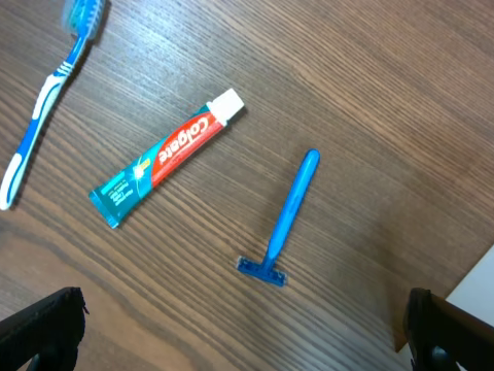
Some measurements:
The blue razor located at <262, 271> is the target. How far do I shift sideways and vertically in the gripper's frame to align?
14 mm right, 107 mm down.

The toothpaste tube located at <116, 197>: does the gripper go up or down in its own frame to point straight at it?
Down.

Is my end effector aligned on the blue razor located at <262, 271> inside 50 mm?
No.

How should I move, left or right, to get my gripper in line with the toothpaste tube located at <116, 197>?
Left.

